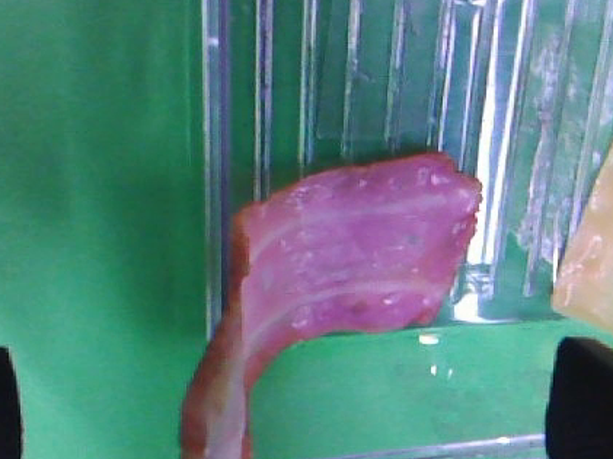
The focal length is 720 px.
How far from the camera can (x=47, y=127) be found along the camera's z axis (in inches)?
6.28

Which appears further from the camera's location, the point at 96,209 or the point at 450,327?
the point at 450,327

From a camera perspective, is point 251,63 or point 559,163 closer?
point 251,63

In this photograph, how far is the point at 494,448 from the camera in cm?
16.1

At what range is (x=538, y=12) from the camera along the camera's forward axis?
17.7 centimetres

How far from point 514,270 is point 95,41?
0.412ft

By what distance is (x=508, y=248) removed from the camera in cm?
20.0

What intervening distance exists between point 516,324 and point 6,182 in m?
0.140

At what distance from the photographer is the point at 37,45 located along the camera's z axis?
15.3 centimetres

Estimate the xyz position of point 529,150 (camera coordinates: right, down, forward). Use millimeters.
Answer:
(58, -21, 191)

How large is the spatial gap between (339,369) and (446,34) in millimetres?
88

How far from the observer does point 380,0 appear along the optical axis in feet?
0.548

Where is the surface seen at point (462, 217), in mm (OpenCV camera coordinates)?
(40, -3, 188)

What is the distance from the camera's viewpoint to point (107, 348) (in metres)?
0.183

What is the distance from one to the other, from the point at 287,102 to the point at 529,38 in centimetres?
6.3

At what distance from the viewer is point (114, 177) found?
6.58 inches

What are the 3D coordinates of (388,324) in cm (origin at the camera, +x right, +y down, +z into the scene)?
(2.2, 2.5, 19.4)

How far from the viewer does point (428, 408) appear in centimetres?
17.2

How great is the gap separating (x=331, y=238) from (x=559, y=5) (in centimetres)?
8.0

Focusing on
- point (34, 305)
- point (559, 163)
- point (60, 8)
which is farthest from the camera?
point (559, 163)

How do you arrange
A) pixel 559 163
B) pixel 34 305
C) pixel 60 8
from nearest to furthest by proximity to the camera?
pixel 60 8 → pixel 34 305 → pixel 559 163

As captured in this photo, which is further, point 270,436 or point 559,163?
point 559,163

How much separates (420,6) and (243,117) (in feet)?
0.162
